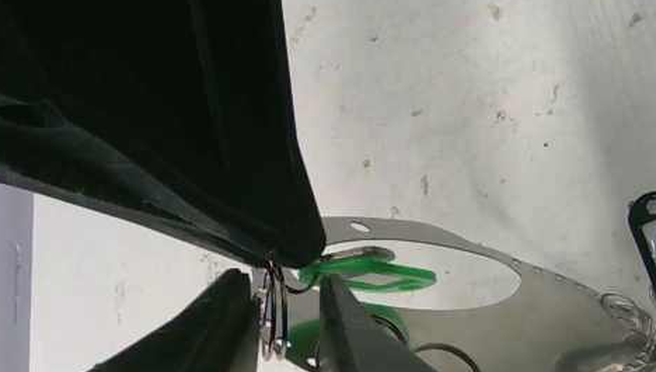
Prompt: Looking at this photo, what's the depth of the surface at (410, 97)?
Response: approximately 34.9 cm

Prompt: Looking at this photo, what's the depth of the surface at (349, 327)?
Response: approximately 10.2 cm

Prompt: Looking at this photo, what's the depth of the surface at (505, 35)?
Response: approximately 31.3 cm

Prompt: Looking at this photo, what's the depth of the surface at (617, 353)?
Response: approximately 22.3 cm

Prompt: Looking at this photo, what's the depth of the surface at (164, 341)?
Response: approximately 9.4 cm

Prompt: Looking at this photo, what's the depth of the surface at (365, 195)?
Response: approximately 36.1 cm

